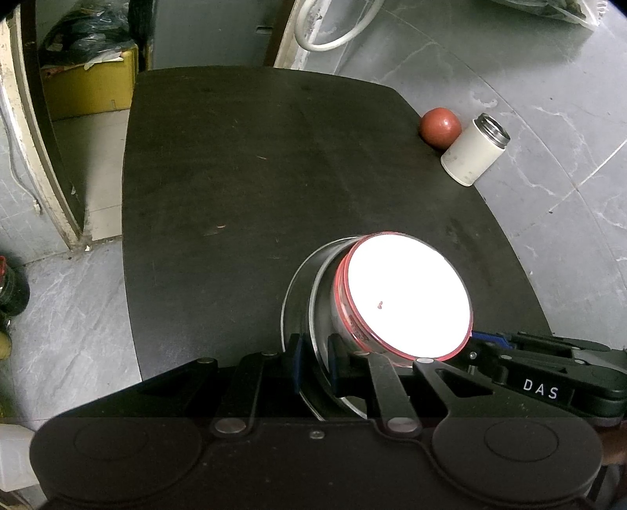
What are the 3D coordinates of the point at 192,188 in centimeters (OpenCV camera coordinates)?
(-10.9, -7.1, 23.7)

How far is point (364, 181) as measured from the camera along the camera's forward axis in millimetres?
316

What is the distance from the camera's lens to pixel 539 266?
341 mm

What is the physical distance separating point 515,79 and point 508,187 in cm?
17.6

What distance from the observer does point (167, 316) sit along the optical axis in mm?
182

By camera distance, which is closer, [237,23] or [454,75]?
[454,75]

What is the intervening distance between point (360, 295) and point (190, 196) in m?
0.17

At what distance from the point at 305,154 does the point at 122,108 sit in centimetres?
155.3

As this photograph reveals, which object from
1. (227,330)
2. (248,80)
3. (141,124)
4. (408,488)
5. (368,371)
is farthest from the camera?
(248,80)

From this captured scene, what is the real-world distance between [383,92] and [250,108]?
291 millimetres

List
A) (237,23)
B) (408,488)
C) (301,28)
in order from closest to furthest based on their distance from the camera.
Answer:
(408,488) < (301,28) < (237,23)

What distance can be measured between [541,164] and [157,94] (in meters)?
0.52

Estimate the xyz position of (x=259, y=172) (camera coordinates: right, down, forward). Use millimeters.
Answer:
(-55, -93, 269)

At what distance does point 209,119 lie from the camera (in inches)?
11.23

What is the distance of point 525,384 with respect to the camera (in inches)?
4.97

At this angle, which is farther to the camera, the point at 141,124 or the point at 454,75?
the point at 454,75

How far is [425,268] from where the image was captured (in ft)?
0.57

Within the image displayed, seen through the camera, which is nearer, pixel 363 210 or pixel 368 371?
pixel 368 371

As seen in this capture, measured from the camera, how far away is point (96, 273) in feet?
2.73

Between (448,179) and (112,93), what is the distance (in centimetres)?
162.8

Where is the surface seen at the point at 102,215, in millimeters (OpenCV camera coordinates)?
(-845, -210, 915)

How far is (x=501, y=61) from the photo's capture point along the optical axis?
0.30 metres

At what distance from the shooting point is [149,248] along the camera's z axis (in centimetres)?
19.9
